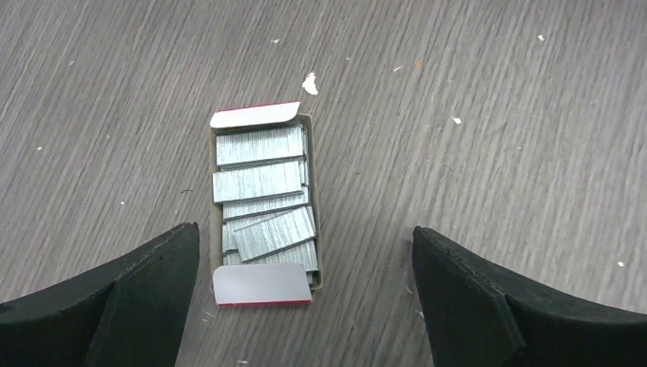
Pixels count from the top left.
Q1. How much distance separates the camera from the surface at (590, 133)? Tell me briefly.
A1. Around 16.0 cm.

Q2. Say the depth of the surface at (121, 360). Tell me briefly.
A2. Maybe 8.7 cm.

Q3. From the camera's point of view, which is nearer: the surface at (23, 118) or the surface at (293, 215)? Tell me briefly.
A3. The nearer one is the surface at (293, 215).

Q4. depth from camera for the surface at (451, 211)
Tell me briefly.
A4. That's 16.0 cm.

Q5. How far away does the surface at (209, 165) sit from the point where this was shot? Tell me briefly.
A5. The surface at (209, 165) sits about 17.6 cm away.

